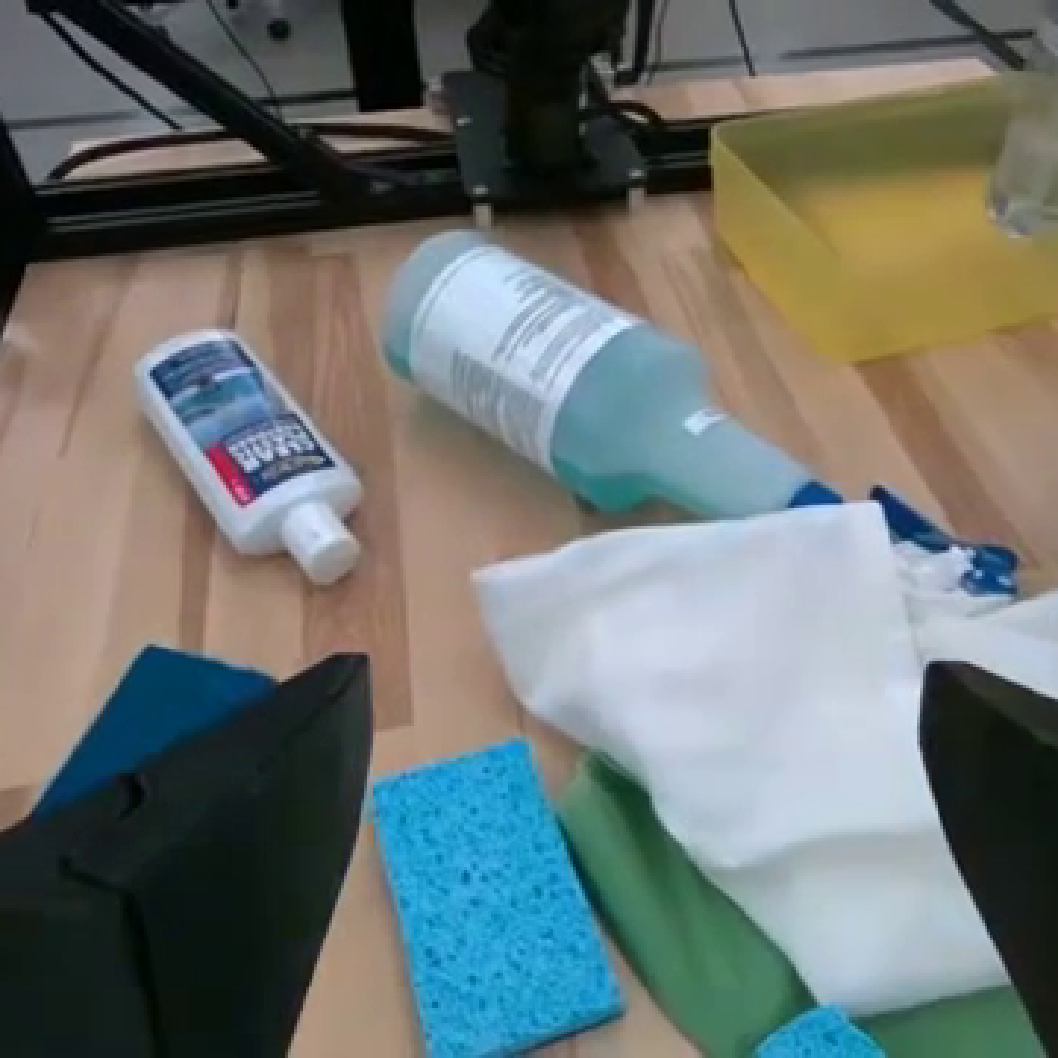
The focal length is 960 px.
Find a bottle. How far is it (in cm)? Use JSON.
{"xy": [277, 486], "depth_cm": 44.2}
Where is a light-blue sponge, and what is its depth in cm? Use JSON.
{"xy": [506, 956], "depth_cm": 31.4}
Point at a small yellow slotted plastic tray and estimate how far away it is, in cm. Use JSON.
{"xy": [859, 233], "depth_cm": 63.4}
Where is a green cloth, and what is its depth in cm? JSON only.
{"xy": [715, 971], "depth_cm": 32.1}
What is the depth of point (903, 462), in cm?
49.3
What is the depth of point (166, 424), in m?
0.48
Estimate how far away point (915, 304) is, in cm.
53.8
